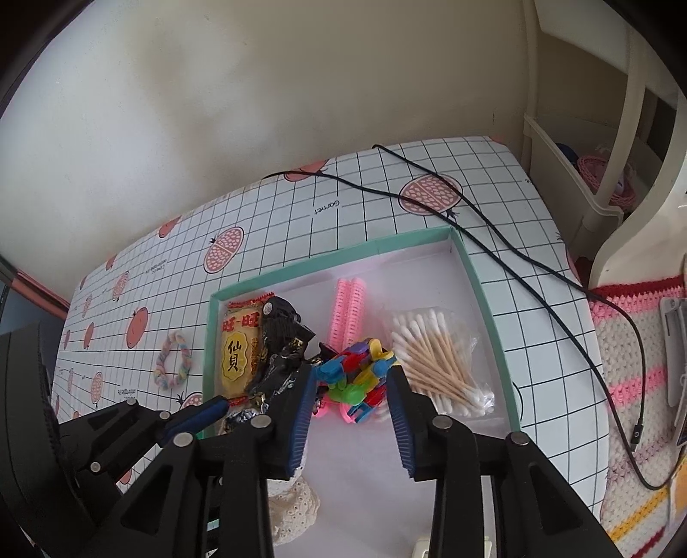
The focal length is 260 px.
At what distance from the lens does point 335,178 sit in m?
0.30

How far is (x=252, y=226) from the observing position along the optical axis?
0.31m

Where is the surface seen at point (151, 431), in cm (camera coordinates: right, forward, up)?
(-11.6, 11.0, -7.6)

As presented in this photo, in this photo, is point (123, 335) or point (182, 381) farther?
point (123, 335)

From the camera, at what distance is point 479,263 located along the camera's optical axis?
0.662 feet

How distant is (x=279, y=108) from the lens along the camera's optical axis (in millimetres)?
309

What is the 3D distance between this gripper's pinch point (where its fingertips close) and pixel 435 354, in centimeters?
5.8

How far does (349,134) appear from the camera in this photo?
0.36 metres

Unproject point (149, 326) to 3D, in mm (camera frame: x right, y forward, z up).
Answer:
(-287, 302, -33)

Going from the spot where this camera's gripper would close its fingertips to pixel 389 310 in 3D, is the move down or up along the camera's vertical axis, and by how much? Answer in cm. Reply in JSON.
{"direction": "up", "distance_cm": 3.1}

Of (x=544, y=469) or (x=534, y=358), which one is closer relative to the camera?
(x=544, y=469)

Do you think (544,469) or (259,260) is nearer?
(544,469)

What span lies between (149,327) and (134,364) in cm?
6.3

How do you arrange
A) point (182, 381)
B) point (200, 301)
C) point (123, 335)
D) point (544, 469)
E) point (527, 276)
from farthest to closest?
1. point (123, 335)
2. point (200, 301)
3. point (182, 381)
4. point (527, 276)
5. point (544, 469)

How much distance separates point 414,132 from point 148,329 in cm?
50.0

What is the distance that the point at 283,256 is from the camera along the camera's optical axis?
0.880ft

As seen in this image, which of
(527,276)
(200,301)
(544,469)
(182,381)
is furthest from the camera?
(200,301)

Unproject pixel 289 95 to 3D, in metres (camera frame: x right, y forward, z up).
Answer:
(-0.087, 0.291, 0.304)

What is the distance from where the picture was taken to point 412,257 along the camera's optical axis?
215mm

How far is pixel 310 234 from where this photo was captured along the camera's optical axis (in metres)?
0.27

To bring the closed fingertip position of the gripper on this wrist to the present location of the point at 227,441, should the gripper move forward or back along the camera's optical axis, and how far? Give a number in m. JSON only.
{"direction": "back", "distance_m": 0.060}

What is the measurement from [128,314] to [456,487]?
1.642ft

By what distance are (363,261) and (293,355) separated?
0.322ft

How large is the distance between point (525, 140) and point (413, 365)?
0.41 m

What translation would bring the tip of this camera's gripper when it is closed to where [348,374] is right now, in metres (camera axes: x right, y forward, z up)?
(-0.001, 0.009, -0.002)

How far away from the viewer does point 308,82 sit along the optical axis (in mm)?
274

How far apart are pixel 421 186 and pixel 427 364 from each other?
0.636 ft
